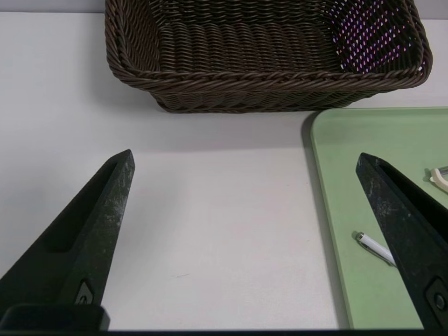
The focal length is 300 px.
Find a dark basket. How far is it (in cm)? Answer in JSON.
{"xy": [234, 56], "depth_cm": 37.2}
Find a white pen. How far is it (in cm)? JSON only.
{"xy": [367, 243], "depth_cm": 29.5}
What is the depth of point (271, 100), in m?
0.32
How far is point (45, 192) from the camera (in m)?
0.30
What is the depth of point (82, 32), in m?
0.39
